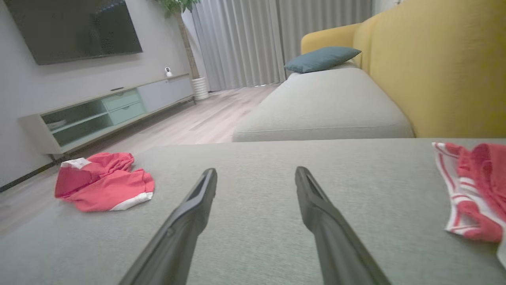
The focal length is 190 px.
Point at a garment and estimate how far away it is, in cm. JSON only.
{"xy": [99, 185], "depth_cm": 36.4}
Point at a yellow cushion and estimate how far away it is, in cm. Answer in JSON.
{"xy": [438, 56], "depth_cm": 42.0}
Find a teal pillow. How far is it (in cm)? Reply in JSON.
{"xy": [329, 56], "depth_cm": 148.7}
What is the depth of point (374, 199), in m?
0.225
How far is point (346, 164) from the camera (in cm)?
30.0
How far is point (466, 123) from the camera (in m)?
0.400
